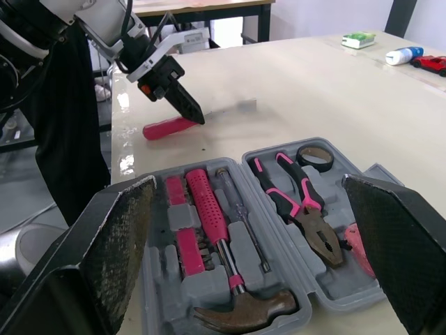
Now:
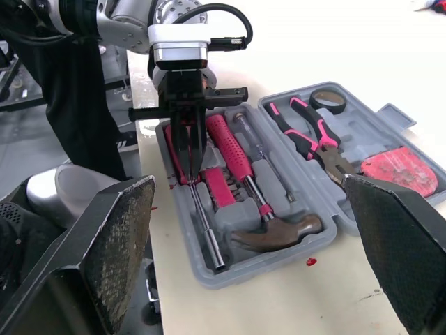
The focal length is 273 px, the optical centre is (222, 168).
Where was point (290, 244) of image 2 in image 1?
[259, 327]
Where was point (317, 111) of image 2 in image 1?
[302, 168]
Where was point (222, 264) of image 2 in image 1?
out of view
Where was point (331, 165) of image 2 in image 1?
[312, 230]
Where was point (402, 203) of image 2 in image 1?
on the gripper
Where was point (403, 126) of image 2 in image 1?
hidden
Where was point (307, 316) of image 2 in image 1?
out of view
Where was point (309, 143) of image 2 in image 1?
[291, 205]
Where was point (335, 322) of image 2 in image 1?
out of view
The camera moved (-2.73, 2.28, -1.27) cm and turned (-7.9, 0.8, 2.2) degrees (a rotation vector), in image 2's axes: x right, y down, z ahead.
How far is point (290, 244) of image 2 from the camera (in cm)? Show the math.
Same point in image 1: (259, 327)
Lens distortion: small
Corrected for the turn = (259, 327) rotated by (7.9, -0.8, -2.2) degrees = (258, 279)
Parallax in y = 279 - 244 = 35 px
Pixels from centre = 279 - 168 = 111 px
Depth = (focal length * move down - pixels from centre * move ahead) / parallax = (273 * 2.28 - 111 * (-1.27)) / 35 = (622.44 - (-140.97)) / 35 = 763.41 / 35 = 21.8 cm
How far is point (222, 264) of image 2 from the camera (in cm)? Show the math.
Same point in image 1: out of view, so can't triangulate
Depth by eye ≈ 21.3 cm
